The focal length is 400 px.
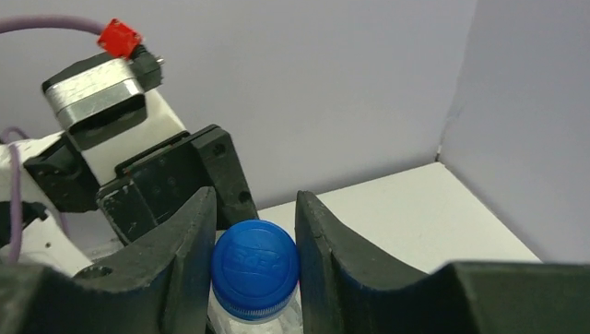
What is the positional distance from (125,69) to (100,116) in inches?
1.06

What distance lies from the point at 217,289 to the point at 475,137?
928mm

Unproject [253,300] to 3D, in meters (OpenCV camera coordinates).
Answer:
(-0.013, 0.040, 0.122)

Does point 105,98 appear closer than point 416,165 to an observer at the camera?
Yes

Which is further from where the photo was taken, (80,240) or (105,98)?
(80,240)

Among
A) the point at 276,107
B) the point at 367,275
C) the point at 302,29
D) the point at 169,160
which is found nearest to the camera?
the point at 367,275

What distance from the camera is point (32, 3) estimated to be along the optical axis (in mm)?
527

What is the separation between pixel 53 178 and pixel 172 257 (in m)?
0.30

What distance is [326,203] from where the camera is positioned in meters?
0.96

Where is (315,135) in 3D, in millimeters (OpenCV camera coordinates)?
(44, -70, 877)

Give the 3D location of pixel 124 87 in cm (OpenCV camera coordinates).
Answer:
(-8.5, -4.0, 19.2)

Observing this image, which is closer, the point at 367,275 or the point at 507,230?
the point at 367,275

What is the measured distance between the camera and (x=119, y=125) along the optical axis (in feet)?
0.71

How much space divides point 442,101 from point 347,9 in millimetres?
371

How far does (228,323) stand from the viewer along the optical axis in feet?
0.64

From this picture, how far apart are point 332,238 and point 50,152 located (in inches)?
13.28

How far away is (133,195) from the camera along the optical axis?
21.1cm

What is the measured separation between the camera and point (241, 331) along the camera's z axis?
0.634ft

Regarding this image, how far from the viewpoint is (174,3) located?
0.60m

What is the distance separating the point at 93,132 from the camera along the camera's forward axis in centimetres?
20.8

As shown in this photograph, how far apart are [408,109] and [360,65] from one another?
195mm

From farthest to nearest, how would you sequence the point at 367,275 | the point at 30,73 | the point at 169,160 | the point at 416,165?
the point at 416,165
the point at 30,73
the point at 169,160
the point at 367,275

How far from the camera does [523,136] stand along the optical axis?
0.81 metres
